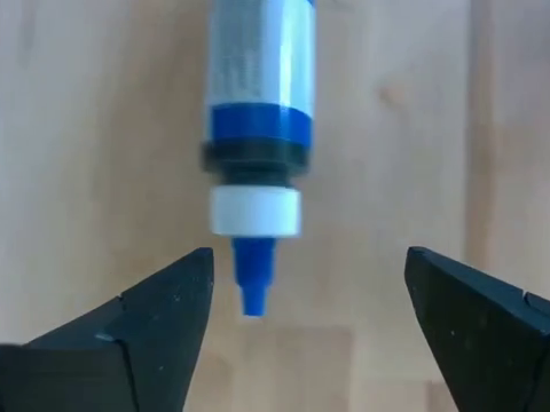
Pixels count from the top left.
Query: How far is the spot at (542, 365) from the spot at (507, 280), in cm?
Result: 9.5
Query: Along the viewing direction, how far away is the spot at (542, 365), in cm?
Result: 6.2
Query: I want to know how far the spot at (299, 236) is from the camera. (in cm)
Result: 13.7
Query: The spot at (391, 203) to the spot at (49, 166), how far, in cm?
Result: 12.3
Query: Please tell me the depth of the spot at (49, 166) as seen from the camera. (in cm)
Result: 12.9
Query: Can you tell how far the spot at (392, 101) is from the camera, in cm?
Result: 14.5
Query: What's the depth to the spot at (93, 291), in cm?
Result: 12.8
